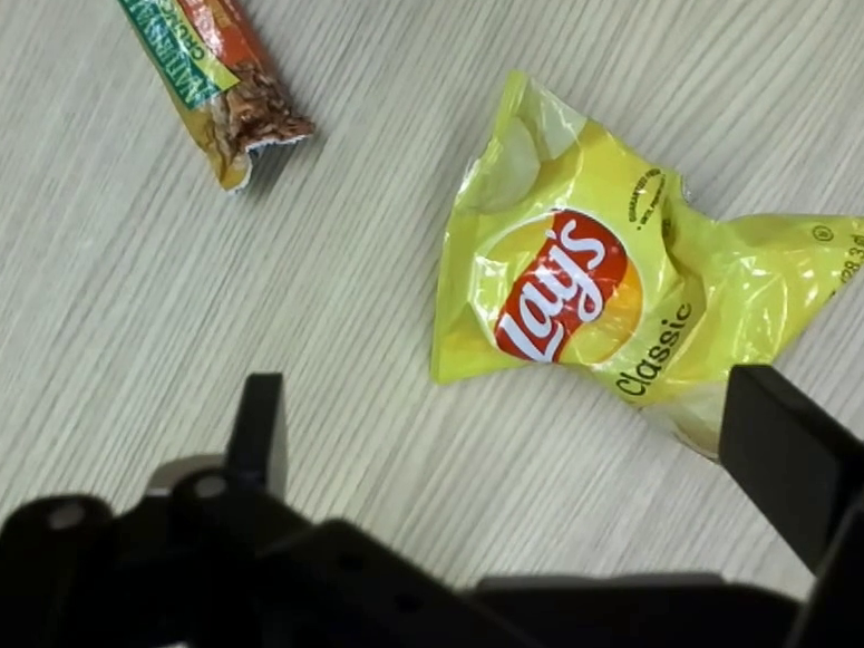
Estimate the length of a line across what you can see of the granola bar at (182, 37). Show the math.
True size ≈ 4.0 cm
Edges: (149, 58), (236, 5)
Apparent size = √((236 - 149)² + (58 - 5)²) = 102 px
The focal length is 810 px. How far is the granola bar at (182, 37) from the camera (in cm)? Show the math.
Depth = focal length × true size / apparent size = 810 × 4.0 / 102 = 31.8 cm
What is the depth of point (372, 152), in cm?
34.4
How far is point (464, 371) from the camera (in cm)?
33.7
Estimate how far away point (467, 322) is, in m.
0.314
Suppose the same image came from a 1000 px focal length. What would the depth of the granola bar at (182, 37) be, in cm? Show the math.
Depth = focal length × true size / apparent size = 1000 × 4.0 / 102 = 39.2 cm
